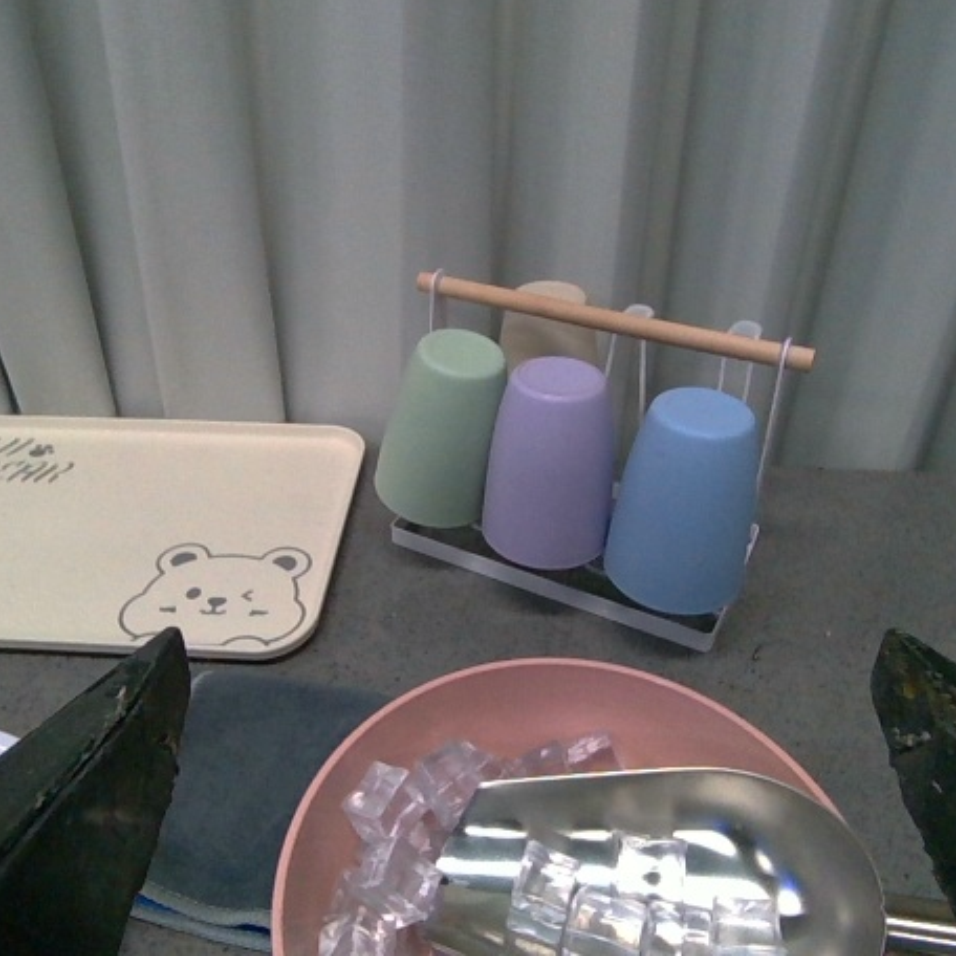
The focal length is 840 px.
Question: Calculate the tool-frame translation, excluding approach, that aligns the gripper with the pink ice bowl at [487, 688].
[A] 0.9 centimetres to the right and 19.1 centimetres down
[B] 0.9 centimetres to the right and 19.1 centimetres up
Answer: A

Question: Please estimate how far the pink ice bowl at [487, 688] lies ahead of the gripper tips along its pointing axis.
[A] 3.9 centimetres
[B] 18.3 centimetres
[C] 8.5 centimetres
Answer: B

